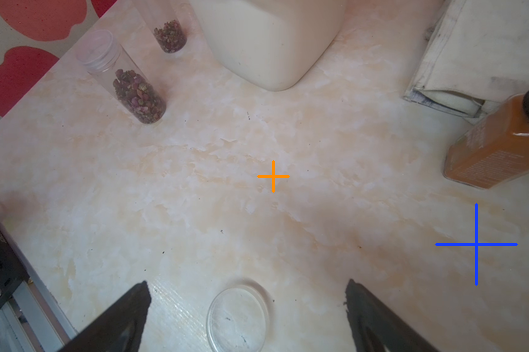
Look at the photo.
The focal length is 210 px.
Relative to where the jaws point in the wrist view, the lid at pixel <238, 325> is 144mm down.
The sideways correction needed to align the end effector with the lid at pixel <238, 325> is 10mm left.
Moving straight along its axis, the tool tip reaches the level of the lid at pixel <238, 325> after 71mm.
